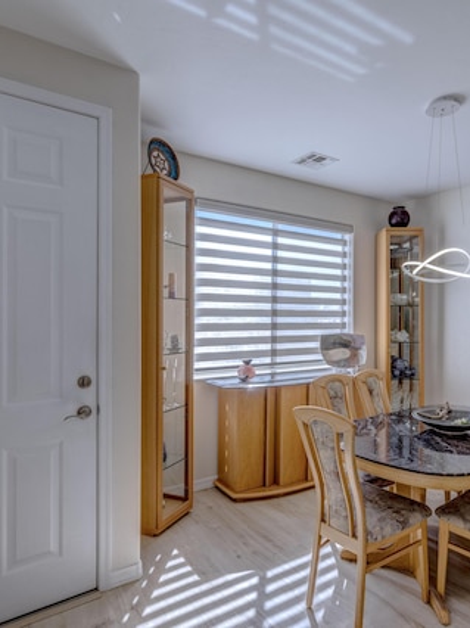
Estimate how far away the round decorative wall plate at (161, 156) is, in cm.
285.9
